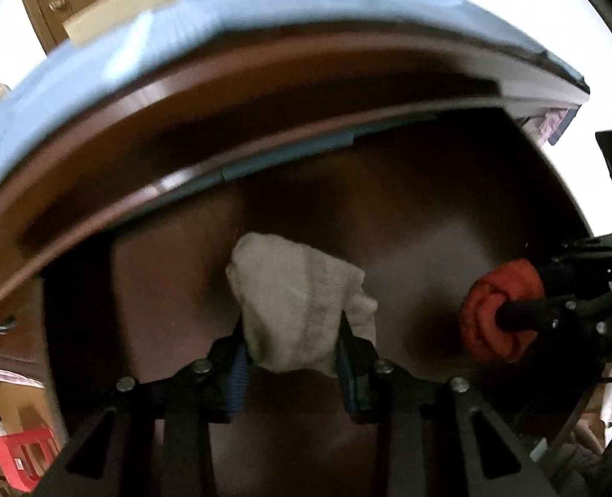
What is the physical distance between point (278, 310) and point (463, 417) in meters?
0.07

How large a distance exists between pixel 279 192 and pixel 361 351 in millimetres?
131

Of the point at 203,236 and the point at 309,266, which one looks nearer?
the point at 309,266

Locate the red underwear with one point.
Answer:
(495, 306)

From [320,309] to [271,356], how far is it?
0.02 meters

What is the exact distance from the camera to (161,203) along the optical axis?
0.593ft

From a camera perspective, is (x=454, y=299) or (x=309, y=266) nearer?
(x=309, y=266)

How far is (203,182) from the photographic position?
0.592 feet

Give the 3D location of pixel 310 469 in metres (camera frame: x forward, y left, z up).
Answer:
(0.117, -0.005, -0.137)

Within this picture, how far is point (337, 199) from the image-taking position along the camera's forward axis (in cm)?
18.2

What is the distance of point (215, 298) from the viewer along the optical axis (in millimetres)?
159

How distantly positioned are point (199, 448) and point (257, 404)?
10.5 centimetres

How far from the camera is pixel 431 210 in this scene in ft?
0.59

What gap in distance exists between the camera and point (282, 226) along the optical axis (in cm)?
17.4

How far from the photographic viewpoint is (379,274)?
0.16 meters

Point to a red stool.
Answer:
[21,454]

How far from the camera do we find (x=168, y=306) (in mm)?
156

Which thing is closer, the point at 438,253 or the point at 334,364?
the point at 334,364

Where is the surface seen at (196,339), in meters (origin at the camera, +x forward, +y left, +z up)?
(0.148, 0.070, -0.059)
